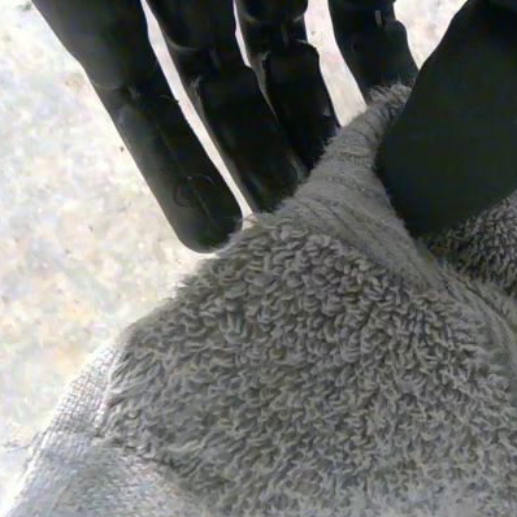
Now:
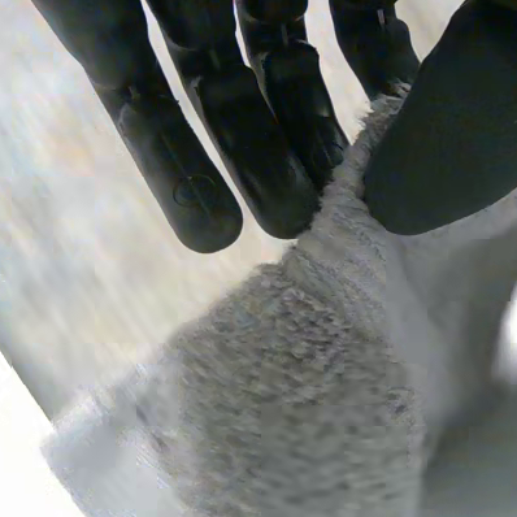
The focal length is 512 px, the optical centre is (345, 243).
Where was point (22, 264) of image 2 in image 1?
out of view
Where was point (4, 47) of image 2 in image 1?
out of view
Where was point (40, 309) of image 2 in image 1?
out of view
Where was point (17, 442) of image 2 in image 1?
out of view
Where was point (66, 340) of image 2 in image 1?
out of view
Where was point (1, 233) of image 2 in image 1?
out of view
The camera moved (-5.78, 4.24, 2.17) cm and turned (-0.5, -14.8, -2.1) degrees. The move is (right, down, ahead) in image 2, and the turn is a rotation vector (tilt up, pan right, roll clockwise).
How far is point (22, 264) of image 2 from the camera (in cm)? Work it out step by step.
Same point in image 1: out of view, so can't triangulate
Depth by eye ≈ 54.8 cm
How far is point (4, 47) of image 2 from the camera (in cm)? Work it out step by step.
Same point in image 1: out of view, so can't triangulate
Depth by eye ≈ 54.0 cm
